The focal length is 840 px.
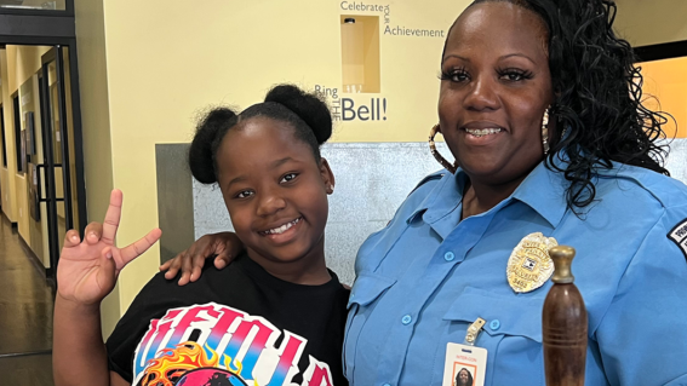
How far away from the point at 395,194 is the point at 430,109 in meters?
2.16

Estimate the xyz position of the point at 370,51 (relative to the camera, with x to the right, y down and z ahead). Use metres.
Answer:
(0.16, -0.81, 4.93)

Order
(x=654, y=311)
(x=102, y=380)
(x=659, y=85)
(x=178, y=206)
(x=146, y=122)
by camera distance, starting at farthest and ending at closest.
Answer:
(x=659, y=85)
(x=146, y=122)
(x=178, y=206)
(x=102, y=380)
(x=654, y=311)

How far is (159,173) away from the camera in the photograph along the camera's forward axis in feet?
10.2

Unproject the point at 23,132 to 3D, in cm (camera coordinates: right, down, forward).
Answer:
(-396, -74, 1075)

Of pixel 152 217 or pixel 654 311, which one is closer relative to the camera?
pixel 654 311

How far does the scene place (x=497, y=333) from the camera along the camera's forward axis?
39.9 inches

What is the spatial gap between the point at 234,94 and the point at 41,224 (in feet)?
17.4

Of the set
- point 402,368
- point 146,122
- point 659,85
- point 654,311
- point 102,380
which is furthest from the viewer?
point 659,85

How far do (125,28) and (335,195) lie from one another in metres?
2.14

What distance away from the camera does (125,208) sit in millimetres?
4608

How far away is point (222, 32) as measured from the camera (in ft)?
15.1

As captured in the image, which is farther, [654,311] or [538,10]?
[538,10]

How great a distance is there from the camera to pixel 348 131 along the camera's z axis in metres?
4.80

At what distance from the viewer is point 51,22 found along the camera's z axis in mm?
5624

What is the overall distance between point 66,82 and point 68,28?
62 cm

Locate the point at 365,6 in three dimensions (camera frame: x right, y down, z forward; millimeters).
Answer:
(127, -1046, 4834)

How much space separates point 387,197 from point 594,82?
1.79 m

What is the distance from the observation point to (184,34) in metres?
4.54

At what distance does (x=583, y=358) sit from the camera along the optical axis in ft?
1.83

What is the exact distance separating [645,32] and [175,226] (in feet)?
15.1

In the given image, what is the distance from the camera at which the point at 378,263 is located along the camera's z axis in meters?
1.29

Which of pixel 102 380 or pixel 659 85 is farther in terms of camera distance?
pixel 659 85
